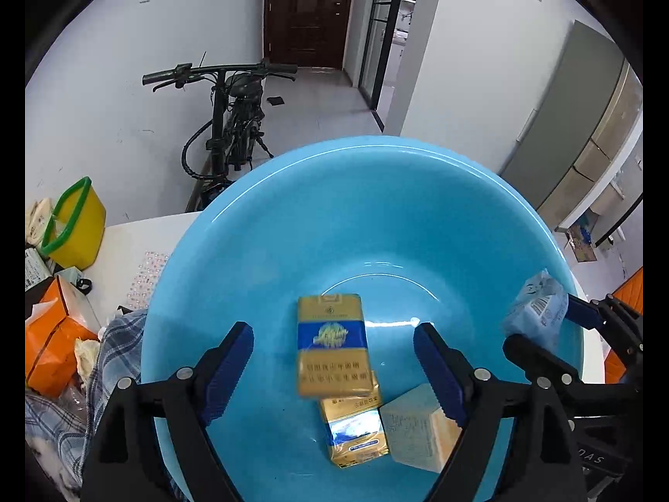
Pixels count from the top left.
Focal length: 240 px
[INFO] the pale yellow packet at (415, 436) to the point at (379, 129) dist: 2.18 metres
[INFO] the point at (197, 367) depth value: 0.07 metres
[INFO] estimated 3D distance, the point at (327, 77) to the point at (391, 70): 1.16 metres
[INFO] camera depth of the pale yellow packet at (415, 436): 0.13 metres
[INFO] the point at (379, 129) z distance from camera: 1.85 metres
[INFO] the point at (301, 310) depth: 0.19 metres
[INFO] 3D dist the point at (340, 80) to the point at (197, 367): 3.51 metres
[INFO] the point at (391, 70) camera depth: 1.85 metres
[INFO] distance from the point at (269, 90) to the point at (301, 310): 2.93 metres
